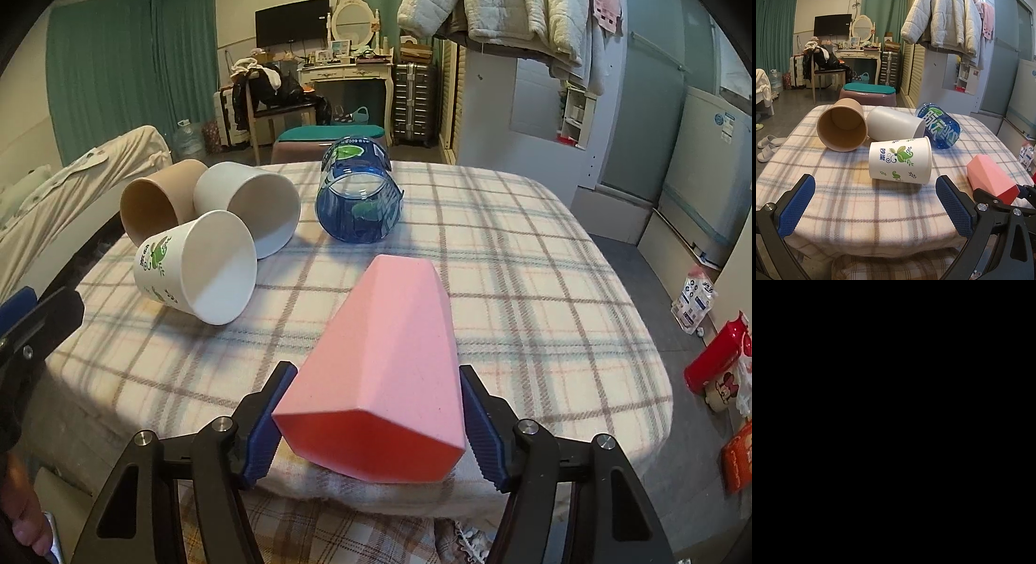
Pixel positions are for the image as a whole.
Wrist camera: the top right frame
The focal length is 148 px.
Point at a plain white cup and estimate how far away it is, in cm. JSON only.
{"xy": [894, 123], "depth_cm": 25.2}
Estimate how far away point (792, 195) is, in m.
0.07
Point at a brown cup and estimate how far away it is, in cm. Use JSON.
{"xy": [842, 128], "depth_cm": 32.1}
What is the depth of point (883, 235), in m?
0.14
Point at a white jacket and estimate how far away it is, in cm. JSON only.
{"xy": [945, 18], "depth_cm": 72.5}
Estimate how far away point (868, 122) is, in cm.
27.6
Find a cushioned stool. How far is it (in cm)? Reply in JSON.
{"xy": [868, 92], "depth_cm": 77.5}
